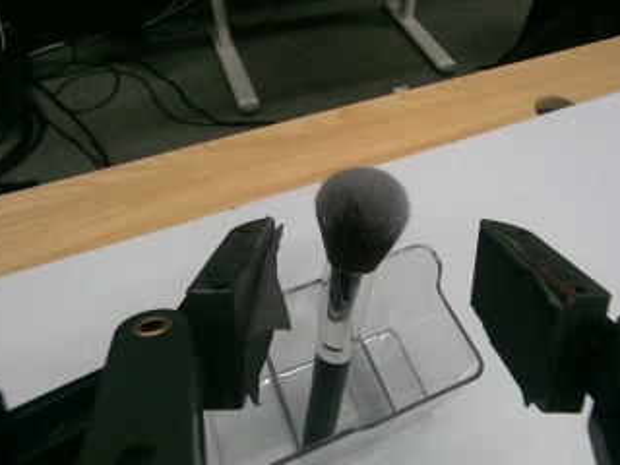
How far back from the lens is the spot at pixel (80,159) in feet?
4.2
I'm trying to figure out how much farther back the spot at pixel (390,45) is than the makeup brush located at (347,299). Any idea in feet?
4.8
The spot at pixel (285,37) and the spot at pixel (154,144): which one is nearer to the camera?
spot at pixel (154,144)
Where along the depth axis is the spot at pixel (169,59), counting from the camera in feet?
5.2
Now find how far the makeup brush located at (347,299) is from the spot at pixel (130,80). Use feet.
5.2
